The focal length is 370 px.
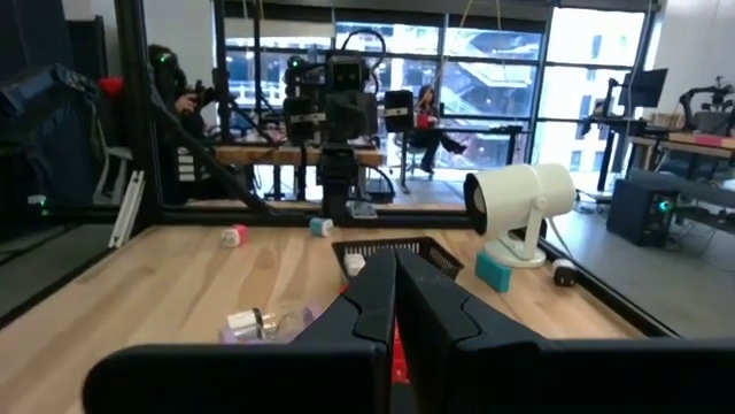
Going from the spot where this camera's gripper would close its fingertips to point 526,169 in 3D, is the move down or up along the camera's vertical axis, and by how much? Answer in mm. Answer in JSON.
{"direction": "up", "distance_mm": 73}

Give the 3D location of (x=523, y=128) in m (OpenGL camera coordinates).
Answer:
(1.809, 0.867, -4.277)

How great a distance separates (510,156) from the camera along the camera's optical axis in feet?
14.224

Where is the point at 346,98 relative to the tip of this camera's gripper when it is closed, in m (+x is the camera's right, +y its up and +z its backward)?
(-0.037, 0.163, -0.404)

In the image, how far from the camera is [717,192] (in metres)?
2.615

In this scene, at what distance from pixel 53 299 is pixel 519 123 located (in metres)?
4.546

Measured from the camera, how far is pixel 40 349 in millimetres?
373

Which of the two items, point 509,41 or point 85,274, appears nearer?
point 85,274

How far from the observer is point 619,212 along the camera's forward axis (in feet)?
10.072

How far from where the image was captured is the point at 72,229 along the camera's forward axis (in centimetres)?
68.8

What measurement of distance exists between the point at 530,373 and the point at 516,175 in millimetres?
598

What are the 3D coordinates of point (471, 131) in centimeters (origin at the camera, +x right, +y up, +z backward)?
(119.4, 81.1, -420.7)

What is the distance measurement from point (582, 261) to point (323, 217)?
2.458 m

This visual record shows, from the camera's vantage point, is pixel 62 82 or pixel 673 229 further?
pixel 673 229

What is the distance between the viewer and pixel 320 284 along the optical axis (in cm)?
52.8

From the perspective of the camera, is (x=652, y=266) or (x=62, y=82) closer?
(x=62, y=82)

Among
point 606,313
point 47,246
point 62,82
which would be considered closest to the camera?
point 606,313

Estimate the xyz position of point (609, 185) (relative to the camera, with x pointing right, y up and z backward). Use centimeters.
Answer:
(234.6, 17.5, -357.1)

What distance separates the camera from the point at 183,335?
1.324 ft

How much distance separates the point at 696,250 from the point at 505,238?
3.160m

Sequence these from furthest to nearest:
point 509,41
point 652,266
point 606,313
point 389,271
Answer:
point 509,41 → point 652,266 → point 606,313 → point 389,271

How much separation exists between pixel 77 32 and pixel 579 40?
191.43 inches

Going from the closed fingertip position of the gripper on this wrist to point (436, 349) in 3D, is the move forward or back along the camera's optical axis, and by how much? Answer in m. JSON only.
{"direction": "back", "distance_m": 0.044}

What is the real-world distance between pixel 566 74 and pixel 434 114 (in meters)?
1.636

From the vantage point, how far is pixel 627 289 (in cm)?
222.0

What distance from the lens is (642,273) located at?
2432 millimetres

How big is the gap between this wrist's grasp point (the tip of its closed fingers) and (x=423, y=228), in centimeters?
67.1
